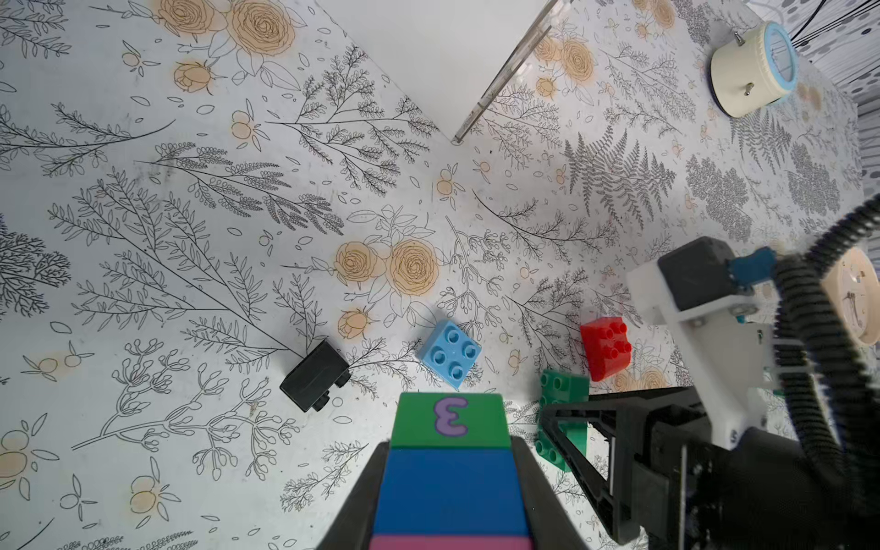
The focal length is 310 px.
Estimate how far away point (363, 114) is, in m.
0.227
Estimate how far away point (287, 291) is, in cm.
19.7
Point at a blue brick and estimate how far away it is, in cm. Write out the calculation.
Pixel: (450, 491)
Opposite edges: (380, 491), (520, 492)
Size in pixels = √((520 - 380)² + (492 - 491)²) = 140 px
Real size ≈ 3.1 cm
Depth = focal length · real size / size in pixels = 310 · 3.1 / 140 = 6.9 cm
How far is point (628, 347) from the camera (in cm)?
26.5
